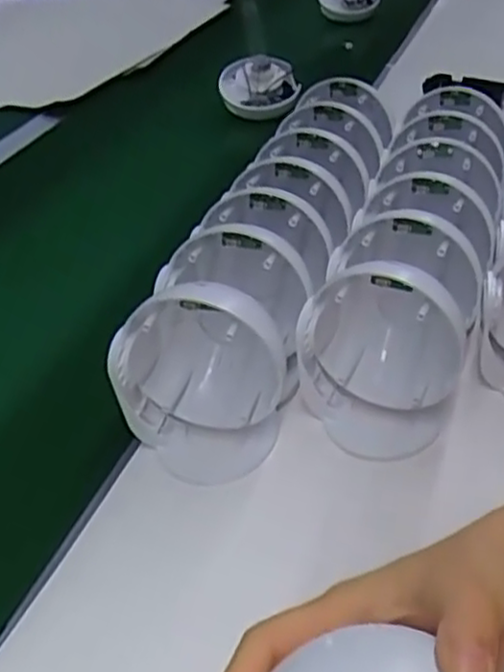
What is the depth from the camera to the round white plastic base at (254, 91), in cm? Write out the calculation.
Opposite edges: (217, 87), (301, 87)
Real size across the line of sight: about 11.8 cm
Apparent size = 301 - 217 = 84 px
Focal length: about 700 px
Distance from the camera = focal length * real size / apparent size = 700 * 11.8 / 84 = 98.3 cm
